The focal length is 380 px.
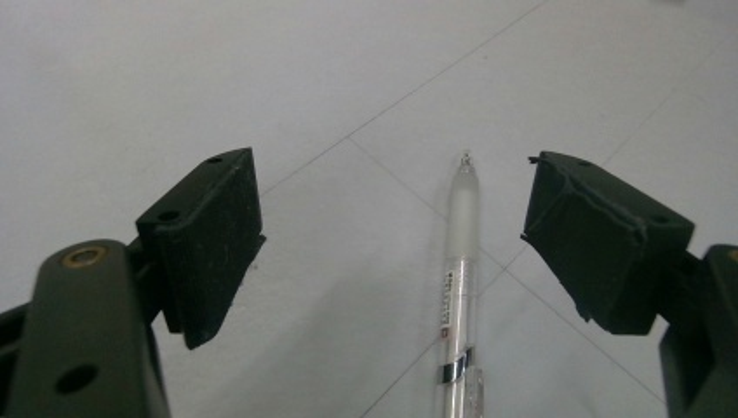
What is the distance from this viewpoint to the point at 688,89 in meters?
0.191

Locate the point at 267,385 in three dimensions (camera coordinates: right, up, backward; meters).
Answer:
(-0.034, -0.059, -0.126)

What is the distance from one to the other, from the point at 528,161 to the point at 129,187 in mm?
181

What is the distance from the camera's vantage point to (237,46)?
0.733 feet

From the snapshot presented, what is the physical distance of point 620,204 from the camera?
7.3cm

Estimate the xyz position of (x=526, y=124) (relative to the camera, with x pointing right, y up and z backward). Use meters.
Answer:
(0.076, 0.041, -0.183)

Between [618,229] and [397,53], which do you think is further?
[397,53]

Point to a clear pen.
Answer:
(462, 281)

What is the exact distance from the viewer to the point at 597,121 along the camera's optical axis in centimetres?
18.2

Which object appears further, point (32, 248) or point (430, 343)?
point (32, 248)

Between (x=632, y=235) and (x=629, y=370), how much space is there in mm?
85

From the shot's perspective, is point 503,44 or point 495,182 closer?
point 495,182

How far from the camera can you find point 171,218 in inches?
2.93

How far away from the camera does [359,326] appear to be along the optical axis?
135 mm

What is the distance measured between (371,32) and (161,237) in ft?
0.641

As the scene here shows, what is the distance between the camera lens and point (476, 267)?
14.5cm

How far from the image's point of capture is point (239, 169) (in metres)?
0.095
